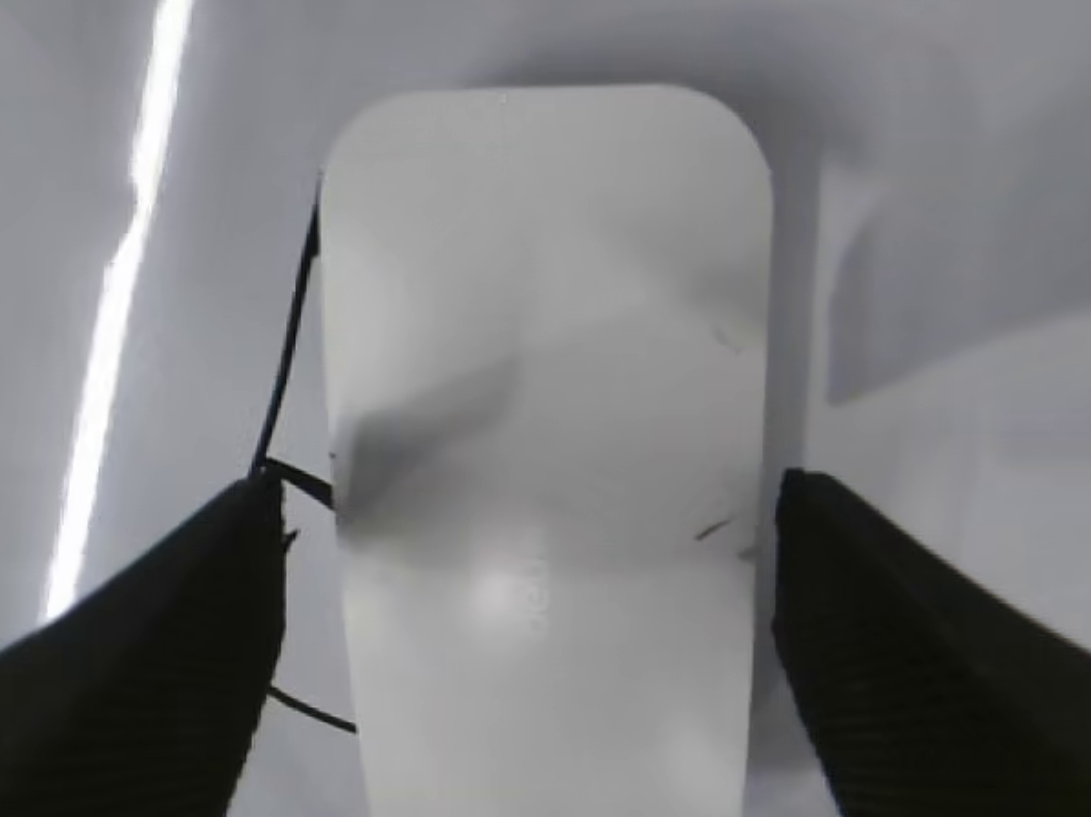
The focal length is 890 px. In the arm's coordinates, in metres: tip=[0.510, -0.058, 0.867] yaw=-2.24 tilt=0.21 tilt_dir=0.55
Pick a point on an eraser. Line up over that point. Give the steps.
Eraser: pixel (539, 436)
Going straight down, the gripper lands at: (527, 523)
Gap right in the picture ≈ 0.001 m
Gap up in the picture ≈ 0.012 m
Picture right, in the arm's axes = (cos(yaw), sin(yaw)) = (cos(-2.24), sin(-2.24)) = (-0.620, -0.784)
Picture up, in the arm's axes = (-sin(yaw), cos(yaw)) = (0.784, -0.620)
Move = gap right × picture right + gap up × picture up = 0.001 × (-0.620, -0.784) + 0.012 × (0.784, -0.620) = (0.009, -0.008) m
Goal = tip + move = (0.510, -0.058) + (0.009, -0.008) = (0.519, -0.066) m
Distance to move = √(0.009² + (-0.008)²) = 0.012 m
Lined up already (within 0.02 m)? 0.012 < 0.02, so yes
